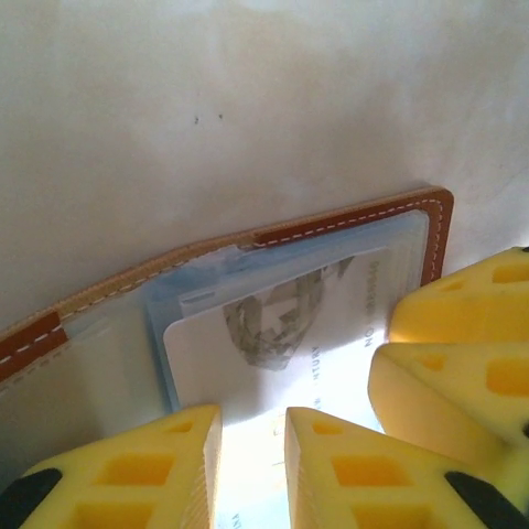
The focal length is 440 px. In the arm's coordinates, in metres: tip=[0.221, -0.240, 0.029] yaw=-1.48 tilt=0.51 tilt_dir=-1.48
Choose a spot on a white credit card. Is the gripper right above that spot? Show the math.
White credit card: at (293, 344)
Going straight down, the gripper lands at: (242, 413)
Gap right in the image ≈ 0.012 m
Gap up in the image ≈ 0.015 m
Image right, in the arm's axes = (cos(yaw), sin(yaw)) = (cos(-1.48), sin(-1.48)) = (0.091, -0.996)
Image up, in the arm's axes = (-sin(yaw), cos(yaw)) = (0.996, 0.091)
Move = gap right · image right + gap up · image up = 0.012 · (0.091, -0.996) + 0.015 · (0.996, 0.091) = (0.016, -0.011) m
Goal = tip + move = (0.221, -0.240) + (0.016, -0.011) = (0.237, -0.251) m
Length of the move = √(0.016² + (-0.011)²) = 0.019 m
Lined up (within 0.02 m)? 0.019 < 0.02, so yes
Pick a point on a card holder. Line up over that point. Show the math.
Card holder: at (77, 374)
Going straight down, the gripper lands at: (242, 413)
Gap right in the image ≈ -0.031 m
Gap up in the image ≈ 0.020 m
Image right, in the arm's axes = (cos(yaw), sin(yaw)) = (cos(-1.48), sin(-1.48)) = (0.091, -0.996)
Image up, in the arm's axes = (-sin(yaw), cos(yaw)) = (0.996, 0.091)
Move = gap right · image right + gap up · image up = -0.031 · (0.091, -0.996) + 0.020 · (0.996, 0.091) = (0.017, 0.033) m
Goal = tip + move = (0.221, -0.240) + (0.017, 0.033) = (0.238, -0.207) m
Length of the move = √(0.017² + 0.033²) = 0.037 m
Lined up before moving (within 0.02 m)? 0.037 ≥ 0.02, so no
